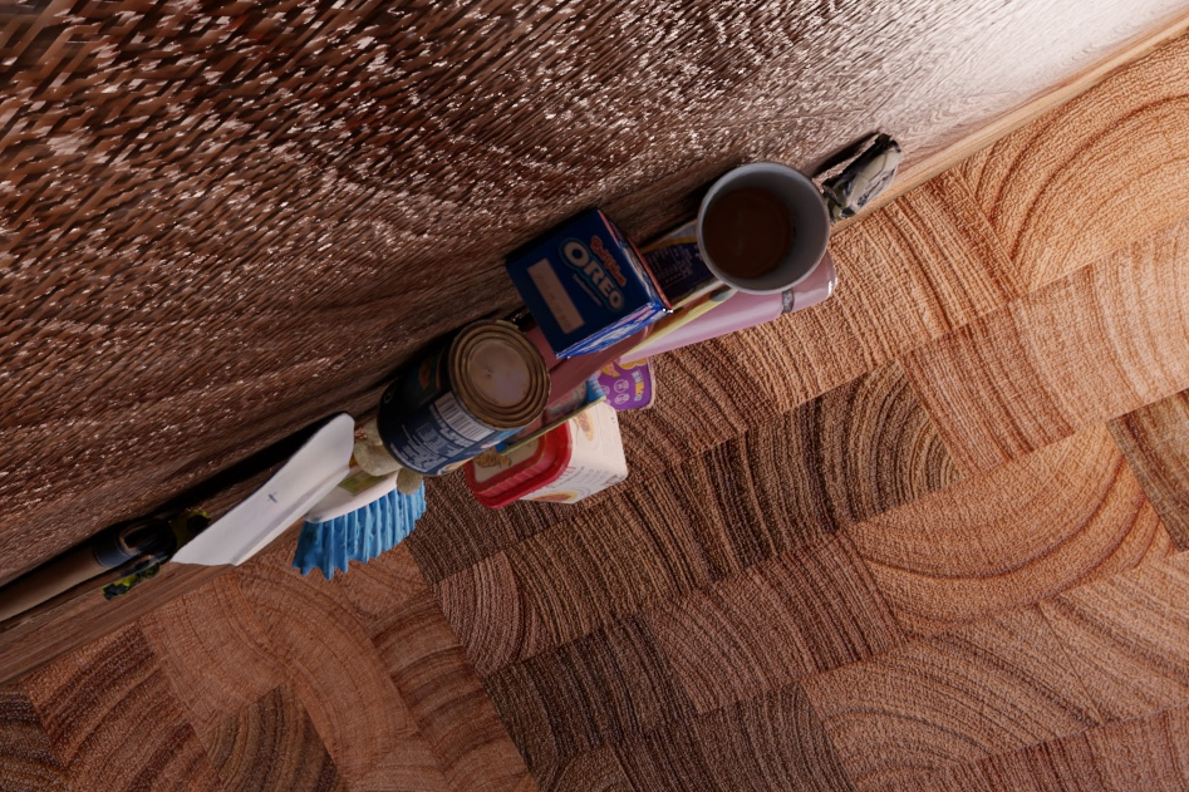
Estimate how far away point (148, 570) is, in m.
0.876
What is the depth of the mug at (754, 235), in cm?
73.8
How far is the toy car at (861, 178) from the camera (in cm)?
99.3
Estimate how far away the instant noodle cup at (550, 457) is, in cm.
103.4
